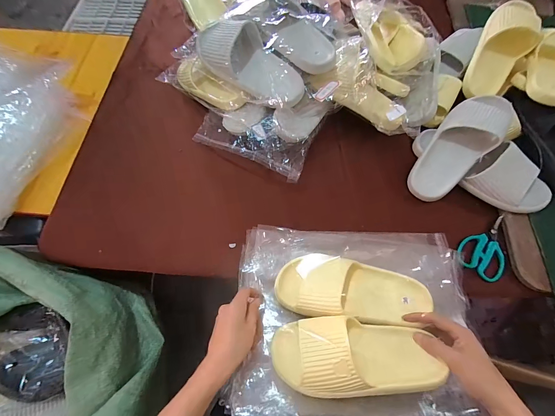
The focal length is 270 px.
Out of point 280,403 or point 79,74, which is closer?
point 280,403

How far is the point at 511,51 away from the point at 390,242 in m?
0.570

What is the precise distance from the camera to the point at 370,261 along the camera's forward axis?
526 mm

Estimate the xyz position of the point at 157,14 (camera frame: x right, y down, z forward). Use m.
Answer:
(-0.364, -0.586, 0.817)

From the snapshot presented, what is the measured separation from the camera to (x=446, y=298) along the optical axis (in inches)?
19.19

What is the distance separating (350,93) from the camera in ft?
1.876

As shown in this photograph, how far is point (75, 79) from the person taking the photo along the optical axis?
0.761 metres

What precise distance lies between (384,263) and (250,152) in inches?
13.59

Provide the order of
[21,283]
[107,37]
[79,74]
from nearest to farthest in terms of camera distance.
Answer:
[21,283] < [79,74] < [107,37]

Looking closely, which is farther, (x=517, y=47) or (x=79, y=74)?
(x=79, y=74)

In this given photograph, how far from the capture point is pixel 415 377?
1.270 feet

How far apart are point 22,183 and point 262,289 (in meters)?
0.586

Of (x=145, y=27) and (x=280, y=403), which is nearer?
(x=280, y=403)

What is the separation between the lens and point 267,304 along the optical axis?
19.00 inches

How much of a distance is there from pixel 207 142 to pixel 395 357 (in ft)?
1.737

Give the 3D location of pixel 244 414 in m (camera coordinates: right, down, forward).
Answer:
(-0.046, 0.285, 0.373)

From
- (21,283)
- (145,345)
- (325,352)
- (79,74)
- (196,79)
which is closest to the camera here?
(325,352)

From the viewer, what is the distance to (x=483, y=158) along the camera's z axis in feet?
1.800

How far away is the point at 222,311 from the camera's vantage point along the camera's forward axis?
1.347 ft

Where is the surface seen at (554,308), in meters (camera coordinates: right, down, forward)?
(0.744, 0.269, 0.724)

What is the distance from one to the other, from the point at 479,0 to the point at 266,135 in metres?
0.922

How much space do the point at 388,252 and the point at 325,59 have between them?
1.350ft

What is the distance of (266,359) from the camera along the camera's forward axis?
420 mm
